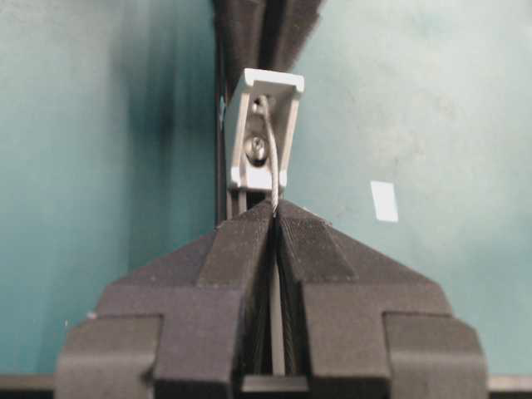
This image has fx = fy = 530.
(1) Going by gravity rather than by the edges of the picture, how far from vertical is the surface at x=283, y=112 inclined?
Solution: approx. 9°
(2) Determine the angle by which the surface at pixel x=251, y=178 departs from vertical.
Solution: approx. 87°
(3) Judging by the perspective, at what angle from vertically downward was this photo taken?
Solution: approx. 30°
